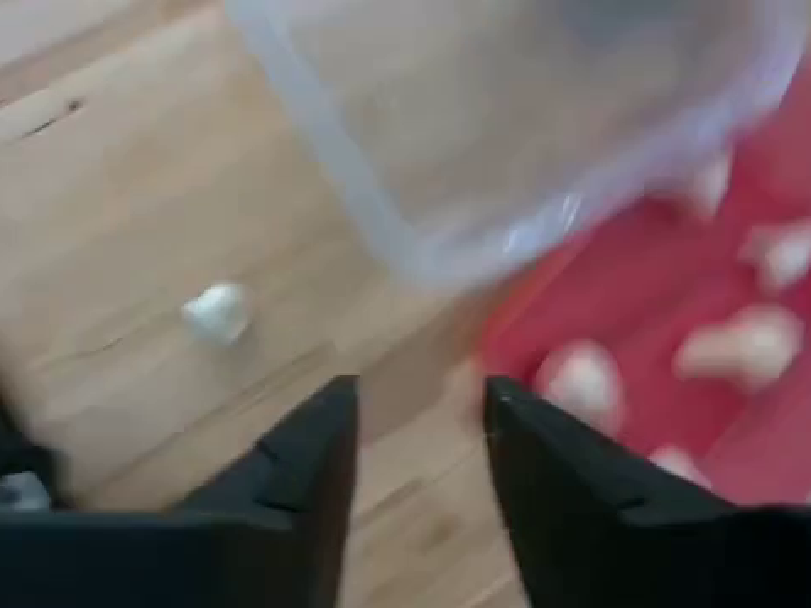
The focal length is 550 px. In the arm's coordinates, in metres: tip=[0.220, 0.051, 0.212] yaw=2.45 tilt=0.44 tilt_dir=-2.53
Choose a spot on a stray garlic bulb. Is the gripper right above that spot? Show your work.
Stray garlic bulb: pixel (742, 352)
Going straight down, the gripper lands at: (348, 368)
Offset right in the image ≈ 0.247 m
Offset up in the image ≈ 0.010 m
Image right, in the arm's axes = (cos(yaw), sin(yaw)) = (cos(2.45), sin(2.45)) = (-0.770, 0.638)
Image up, in the arm's axes = (-sin(yaw), cos(yaw)) = (-0.638, -0.770)
Move = offset right × image right + offset up × image up = 0.247 × (-0.770, 0.638) + 0.010 × (-0.638, -0.770) = (-0.197, 0.150) m
Target = tip + move = (0.220, 0.051) + (-0.197, 0.150) = (0.023, 0.201) m
Distance to move = √((-0.197)² + 0.150²) = 0.248 m
Lined up (within 0.02 m)? 0.248 ≥ 0.02, so no
